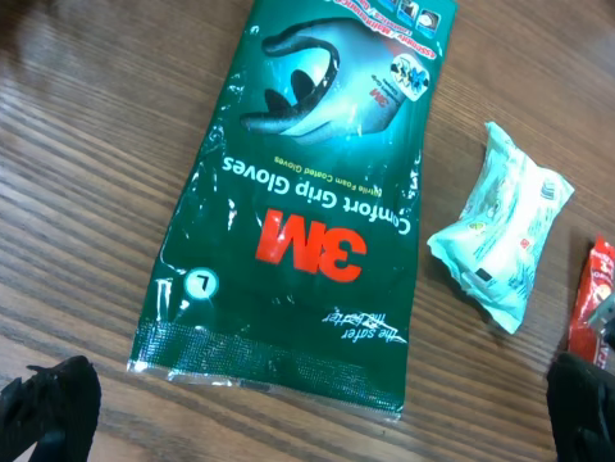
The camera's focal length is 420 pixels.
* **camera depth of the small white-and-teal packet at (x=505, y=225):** 24 centimetres
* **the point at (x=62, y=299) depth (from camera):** 20 centimetres
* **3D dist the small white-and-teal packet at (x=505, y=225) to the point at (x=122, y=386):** 22 centimetres
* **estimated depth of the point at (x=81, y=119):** 22 centimetres
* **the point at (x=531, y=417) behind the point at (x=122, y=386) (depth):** 7 centimetres
